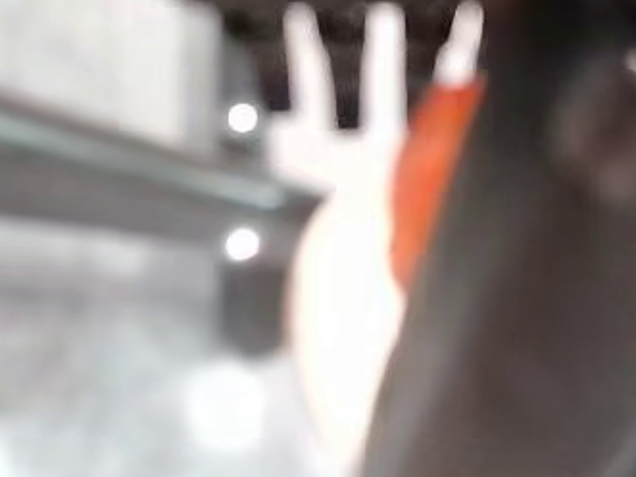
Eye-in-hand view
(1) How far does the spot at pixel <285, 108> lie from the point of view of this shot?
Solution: 15.1 centimeters
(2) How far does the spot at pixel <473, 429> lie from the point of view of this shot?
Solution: 8.3 centimeters
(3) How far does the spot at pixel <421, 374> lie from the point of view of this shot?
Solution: 8.6 centimeters
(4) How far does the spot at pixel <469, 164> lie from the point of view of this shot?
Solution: 6.4 centimeters
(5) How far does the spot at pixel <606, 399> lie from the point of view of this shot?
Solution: 7.0 centimeters
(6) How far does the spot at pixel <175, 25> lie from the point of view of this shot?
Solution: 74.2 centimeters
